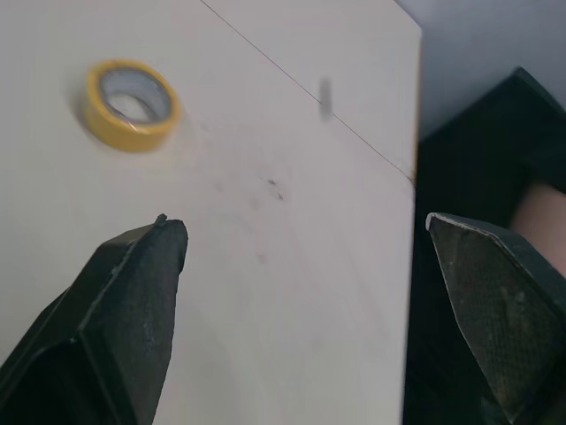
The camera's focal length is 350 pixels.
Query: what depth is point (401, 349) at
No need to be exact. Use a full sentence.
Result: The estimated depth of point (401, 349) from the camera is 10 inches.
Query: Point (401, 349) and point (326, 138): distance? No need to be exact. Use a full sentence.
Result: The direct distance between point (401, 349) and point (326, 138) works out to 7 inches.
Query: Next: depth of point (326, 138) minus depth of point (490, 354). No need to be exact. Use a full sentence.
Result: Along the optical axis, point (326, 138) lies beyond point (490, 354) by 10 inches.
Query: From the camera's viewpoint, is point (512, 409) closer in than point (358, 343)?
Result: yes
